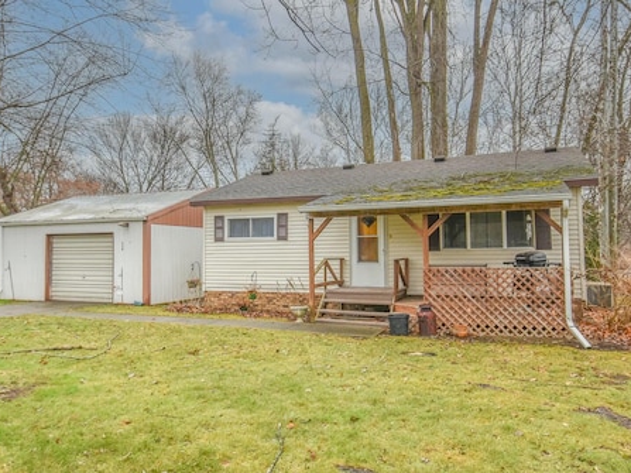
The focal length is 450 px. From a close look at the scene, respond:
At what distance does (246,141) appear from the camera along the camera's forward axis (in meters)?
29.6

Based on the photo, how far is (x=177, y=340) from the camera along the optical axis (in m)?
7.80

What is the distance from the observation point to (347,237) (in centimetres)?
1133

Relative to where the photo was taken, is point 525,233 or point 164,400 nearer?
point 164,400

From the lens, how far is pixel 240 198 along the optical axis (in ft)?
39.7

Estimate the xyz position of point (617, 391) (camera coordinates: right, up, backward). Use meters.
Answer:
(3.27, -1.68, -4.87)

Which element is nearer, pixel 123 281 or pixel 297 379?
pixel 297 379

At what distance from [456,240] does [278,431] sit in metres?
7.49

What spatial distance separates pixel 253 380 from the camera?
17.6 feet

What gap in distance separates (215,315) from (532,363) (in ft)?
23.6

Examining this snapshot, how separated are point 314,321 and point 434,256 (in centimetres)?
314

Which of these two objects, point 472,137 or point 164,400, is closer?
point 164,400

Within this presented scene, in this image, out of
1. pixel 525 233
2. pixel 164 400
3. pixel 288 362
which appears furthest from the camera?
pixel 525 233

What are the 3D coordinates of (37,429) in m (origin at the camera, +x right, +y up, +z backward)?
(-2.36, -1.64, -3.89)

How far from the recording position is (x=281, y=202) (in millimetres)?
11878

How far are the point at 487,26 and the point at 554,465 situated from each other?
53.7ft

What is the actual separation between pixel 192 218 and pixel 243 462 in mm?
11913

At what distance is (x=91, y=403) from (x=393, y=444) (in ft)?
9.93

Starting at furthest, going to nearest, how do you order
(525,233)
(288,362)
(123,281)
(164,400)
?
1. (123,281)
2. (525,233)
3. (288,362)
4. (164,400)

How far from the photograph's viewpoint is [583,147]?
13046mm

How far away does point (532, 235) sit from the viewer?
9.60 m

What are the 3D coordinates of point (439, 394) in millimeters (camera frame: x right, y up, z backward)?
(1314, -1670, -4782)

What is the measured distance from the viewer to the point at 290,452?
3.45 m
